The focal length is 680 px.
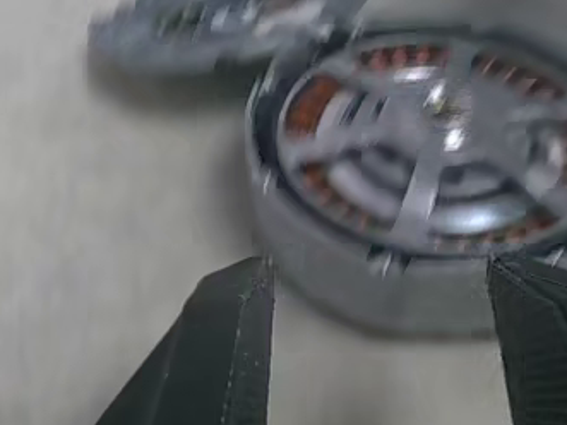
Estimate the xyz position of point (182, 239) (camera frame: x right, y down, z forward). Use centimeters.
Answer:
(-2.5, 0.7, 17.2)

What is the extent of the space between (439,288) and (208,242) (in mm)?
61

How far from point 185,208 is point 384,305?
2.44 inches

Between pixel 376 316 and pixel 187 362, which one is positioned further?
pixel 376 316

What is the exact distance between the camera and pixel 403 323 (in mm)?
149

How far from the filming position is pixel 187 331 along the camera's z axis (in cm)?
7.7

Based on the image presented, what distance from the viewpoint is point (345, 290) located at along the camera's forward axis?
0.485 ft

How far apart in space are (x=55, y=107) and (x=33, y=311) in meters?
0.078

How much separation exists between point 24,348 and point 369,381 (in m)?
0.076

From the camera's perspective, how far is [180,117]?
20.5cm

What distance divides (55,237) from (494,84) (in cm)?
12.0

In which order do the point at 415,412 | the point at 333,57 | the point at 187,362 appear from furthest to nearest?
the point at 333,57 > the point at 415,412 > the point at 187,362

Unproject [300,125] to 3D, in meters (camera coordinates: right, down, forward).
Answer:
(0.005, -0.021, 0.165)

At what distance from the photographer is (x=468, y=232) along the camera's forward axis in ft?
0.475

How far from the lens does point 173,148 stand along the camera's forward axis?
195 mm

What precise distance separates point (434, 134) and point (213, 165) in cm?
6.3

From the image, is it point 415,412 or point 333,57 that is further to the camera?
point 333,57

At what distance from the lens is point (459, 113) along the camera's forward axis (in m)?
0.168

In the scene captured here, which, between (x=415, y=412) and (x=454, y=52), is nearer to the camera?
(x=415, y=412)

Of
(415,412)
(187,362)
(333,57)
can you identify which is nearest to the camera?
(187,362)

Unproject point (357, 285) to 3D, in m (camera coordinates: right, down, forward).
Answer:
(0.016, 0.016, 0.145)

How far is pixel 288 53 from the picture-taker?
187mm

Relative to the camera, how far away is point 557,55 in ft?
0.589
